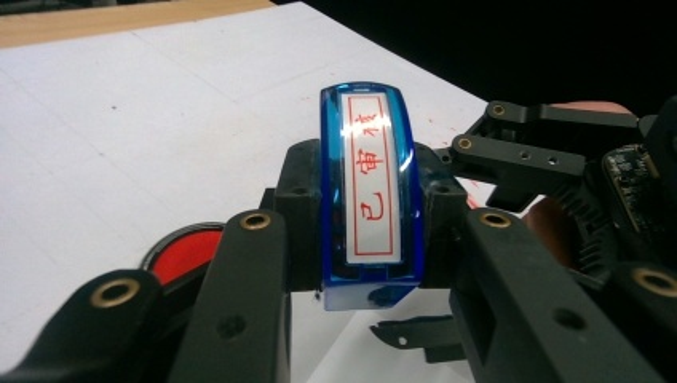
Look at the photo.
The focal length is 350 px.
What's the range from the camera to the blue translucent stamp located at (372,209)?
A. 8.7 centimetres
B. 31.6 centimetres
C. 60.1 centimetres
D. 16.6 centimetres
A
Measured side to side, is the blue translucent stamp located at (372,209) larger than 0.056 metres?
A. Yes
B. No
B
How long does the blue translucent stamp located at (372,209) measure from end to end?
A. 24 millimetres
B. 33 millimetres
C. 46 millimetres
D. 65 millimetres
D
